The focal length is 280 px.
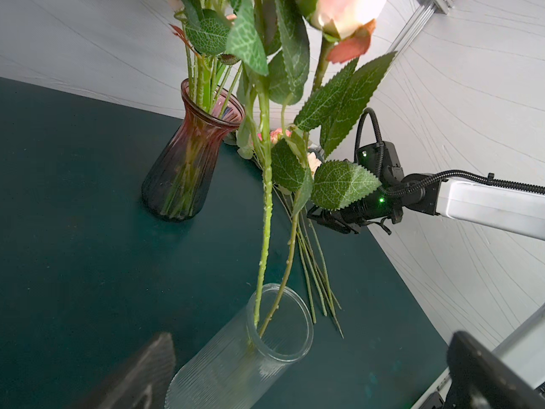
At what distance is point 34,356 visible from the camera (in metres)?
0.335

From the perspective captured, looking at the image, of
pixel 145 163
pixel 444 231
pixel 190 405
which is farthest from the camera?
pixel 444 231

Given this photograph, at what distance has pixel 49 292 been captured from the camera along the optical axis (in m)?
0.375

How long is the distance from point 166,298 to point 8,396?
0.536 ft

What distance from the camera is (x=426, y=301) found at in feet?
2.485

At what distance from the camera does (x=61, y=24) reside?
0.527 m

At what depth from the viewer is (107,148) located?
1.823ft

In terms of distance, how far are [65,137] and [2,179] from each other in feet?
0.397

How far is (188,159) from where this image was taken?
459 mm

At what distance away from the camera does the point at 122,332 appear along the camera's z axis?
38.2cm

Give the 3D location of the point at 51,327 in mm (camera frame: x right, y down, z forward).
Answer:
(-240, 126, 356)

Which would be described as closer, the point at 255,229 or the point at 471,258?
the point at 255,229

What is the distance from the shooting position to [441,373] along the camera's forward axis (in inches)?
23.86

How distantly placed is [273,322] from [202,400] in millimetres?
103

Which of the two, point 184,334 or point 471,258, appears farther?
point 471,258

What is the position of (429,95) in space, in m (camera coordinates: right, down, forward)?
(0.464, -0.300, 0.769)

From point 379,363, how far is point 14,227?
60.2 cm

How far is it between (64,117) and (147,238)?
0.271m

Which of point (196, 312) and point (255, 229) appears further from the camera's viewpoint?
point (255, 229)

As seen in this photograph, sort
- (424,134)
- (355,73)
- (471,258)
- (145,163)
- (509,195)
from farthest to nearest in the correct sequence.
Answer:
(424,134)
(471,258)
(145,163)
(509,195)
(355,73)

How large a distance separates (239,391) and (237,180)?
461 mm

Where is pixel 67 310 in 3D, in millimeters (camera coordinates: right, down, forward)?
(-235, 114, 372)

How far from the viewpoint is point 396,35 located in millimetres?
813
